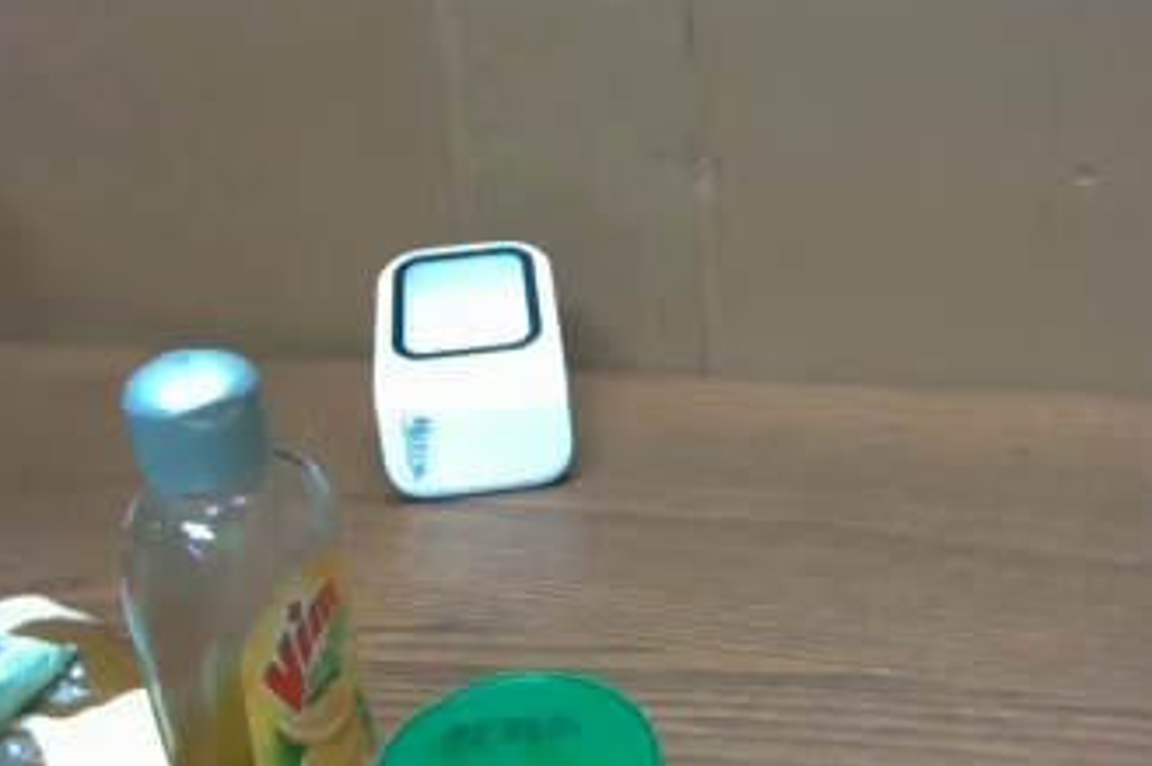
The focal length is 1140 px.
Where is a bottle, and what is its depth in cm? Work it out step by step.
Location: (236, 592)
Endpoints: (146, 666), (350, 631)
Span in the image = sqrt((350 - 146)^2 + (666 - 631)^2) = 207 px
Actual span: about 5.0 cm
Depth = focal length * actual span / span in the image = 1140 * 5.0 / 207 = 27.5 cm
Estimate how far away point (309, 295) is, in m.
0.730
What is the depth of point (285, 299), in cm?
73.9
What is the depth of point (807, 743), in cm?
37.2
